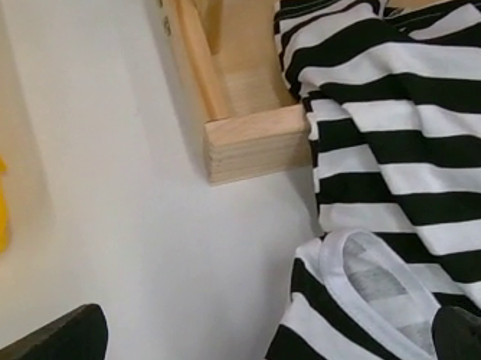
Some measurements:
For the part of the black-and-white striped garment at <454, 108> to be deleted by the crop, which half of the frame should be trimmed off, left or right?
=> right
Which way does the black-and-white striped garment at <454, 108> travel if it's shoved outward, away from the photo's middle, left or right?
=> right
